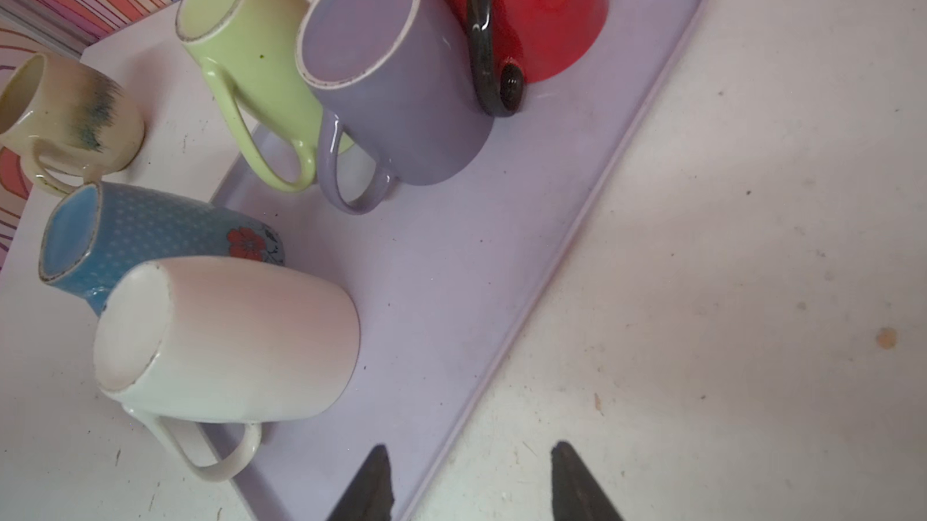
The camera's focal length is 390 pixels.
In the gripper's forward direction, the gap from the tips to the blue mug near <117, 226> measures 12 centimeters.
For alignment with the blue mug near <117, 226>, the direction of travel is left.
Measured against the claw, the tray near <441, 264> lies left.
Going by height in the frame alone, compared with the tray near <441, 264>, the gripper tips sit lower.
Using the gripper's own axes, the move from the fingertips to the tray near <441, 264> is 1 centimeter to the left, 3 centimeters down and 14 centimeters forward.
